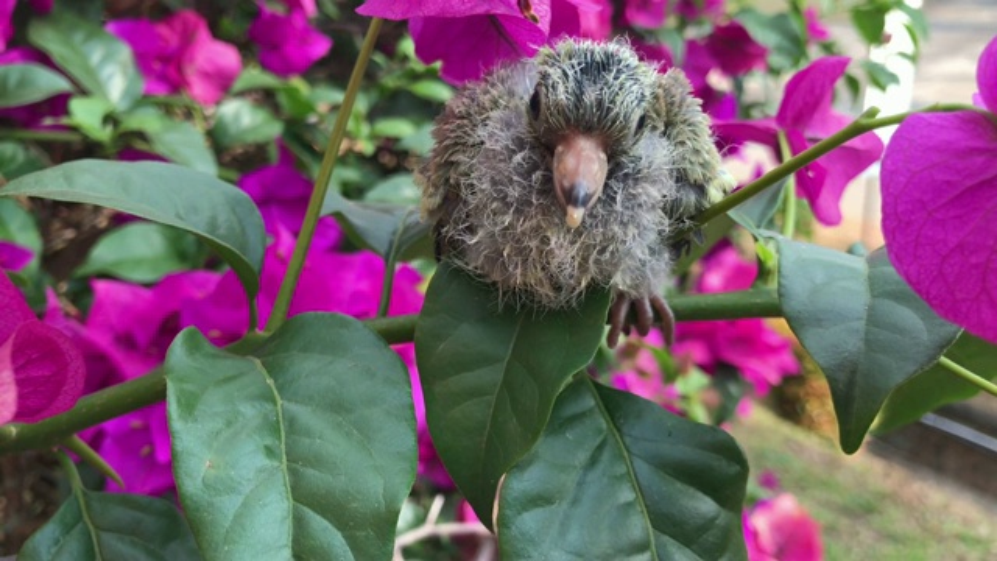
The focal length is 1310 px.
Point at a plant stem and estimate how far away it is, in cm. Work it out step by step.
Position in the image: (323, 183)
Edge pixels: (270, 332), (376, 17)
Apparent span = √((376 − 270)² + (332 − 17)²) = 332 px
Physical span ≈ 7.9 cm
Distance = focal length × physical span / apparent span = 1310 × 7.9 / 332 = 31.2 cm
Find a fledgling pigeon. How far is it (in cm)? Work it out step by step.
Position in the image: (570, 179)
Edge pixels: (424, 195), (717, 164)
Apparent span = √((717 − 424)² + (195 − 164)²) = 295 px
Physical span ≈ 6.5 cm
Distance = focal length × physical span / apparent span = 1310 × 6.5 / 295 = 28.9 cm
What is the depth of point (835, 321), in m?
0.272
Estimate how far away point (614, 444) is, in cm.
30.2
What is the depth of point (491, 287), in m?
0.293
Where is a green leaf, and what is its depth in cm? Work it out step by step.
Position in the image: (494, 374)
Edge pixels: (463, 493), (513, 309)
Apparent span = √((513 − 463)² + (493 − 309)²) = 191 px
Physical span ≈ 4.1 cm
Distance = focal length × physical span / apparent span = 1310 × 4.1 / 191 = 28.1 cm
